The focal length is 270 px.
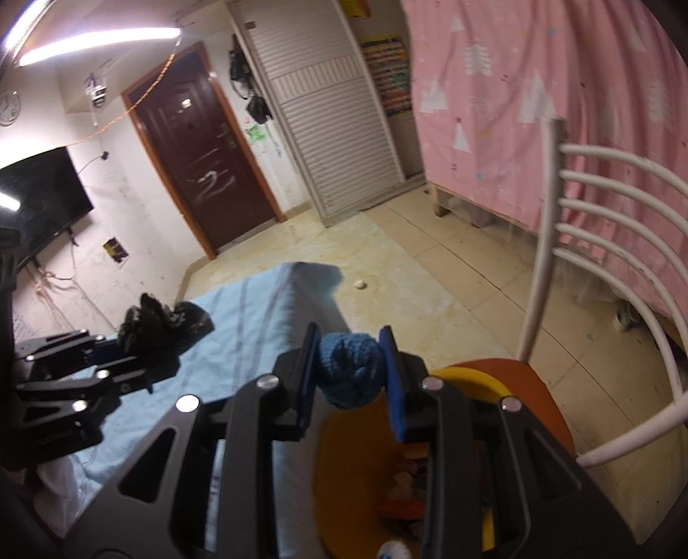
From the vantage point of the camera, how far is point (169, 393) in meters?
0.208

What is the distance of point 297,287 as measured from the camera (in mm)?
292

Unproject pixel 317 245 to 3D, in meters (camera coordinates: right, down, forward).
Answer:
(-0.228, -0.187, 1.933)

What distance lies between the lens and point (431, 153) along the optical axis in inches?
53.82

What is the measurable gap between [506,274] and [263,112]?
1792 millimetres

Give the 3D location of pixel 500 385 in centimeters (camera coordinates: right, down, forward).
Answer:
(15.3, 11.5, 21.6)

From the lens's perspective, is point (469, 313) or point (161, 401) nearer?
point (161, 401)

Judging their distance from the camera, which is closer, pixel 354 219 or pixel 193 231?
pixel 354 219

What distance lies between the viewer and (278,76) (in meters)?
1.406

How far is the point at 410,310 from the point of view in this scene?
1.177 meters

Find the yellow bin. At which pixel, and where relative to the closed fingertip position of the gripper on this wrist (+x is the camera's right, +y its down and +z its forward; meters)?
(353, 473), offset (0.005, 0.231, 0.146)

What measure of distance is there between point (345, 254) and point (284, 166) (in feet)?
3.966

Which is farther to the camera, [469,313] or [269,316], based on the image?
[469,313]

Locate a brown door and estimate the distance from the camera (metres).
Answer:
(202, 164), 2.078 metres

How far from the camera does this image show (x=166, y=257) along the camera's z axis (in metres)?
2.117

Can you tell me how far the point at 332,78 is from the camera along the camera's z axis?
151.8 cm

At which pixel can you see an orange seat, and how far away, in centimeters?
[538, 396], 33.7 centimeters

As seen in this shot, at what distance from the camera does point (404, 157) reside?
2031mm

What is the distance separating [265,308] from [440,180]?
142.1cm

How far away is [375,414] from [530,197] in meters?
1.026

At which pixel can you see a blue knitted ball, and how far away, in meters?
(351, 370), 0.097 meters
